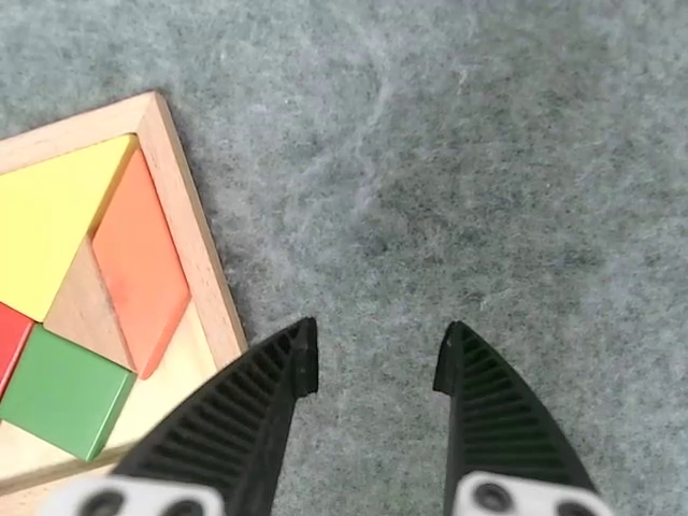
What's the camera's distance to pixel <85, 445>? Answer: 6.9 inches
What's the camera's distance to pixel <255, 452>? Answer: 3.4 inches
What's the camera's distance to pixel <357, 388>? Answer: 6.8 inches
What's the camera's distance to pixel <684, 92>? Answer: 6.4 inches
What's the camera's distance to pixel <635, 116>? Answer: 6.4 inches
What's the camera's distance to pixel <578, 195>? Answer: 6.5 inches
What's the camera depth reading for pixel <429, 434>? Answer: 6.9 inches
